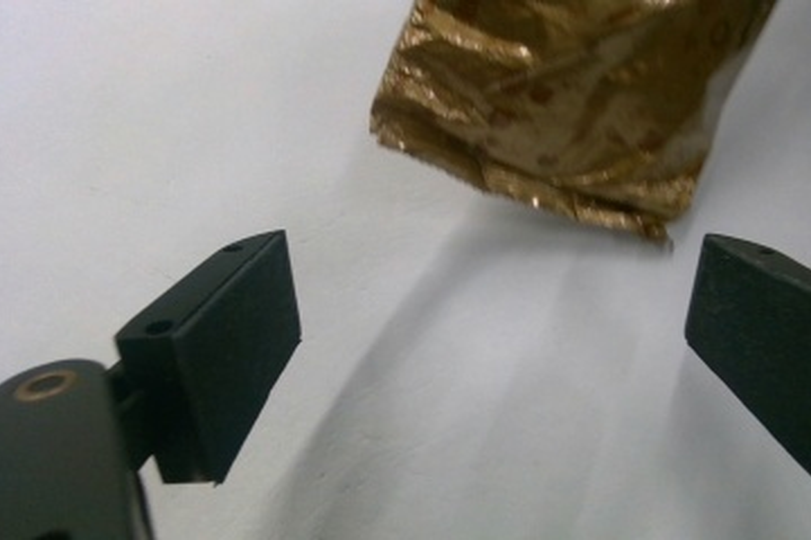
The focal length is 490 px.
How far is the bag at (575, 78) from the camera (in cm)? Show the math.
True size ≈ 8.1 cm
Endpoints: (407, 25), (716, 123)
Apparent size = √((716 - 407)² + (123 - 25)²) = 324 px
Depth = focal length · true size / apparent size = 490 · 8.1 / 324 = 12.2 cm
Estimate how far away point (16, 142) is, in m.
0.175
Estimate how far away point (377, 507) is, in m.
0.107
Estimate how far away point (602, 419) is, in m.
0.117
